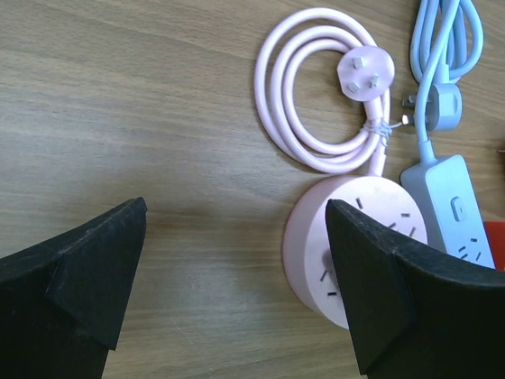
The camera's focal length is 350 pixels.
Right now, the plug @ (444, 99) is one hundred eighty-nine millimetres from the gripper tips.
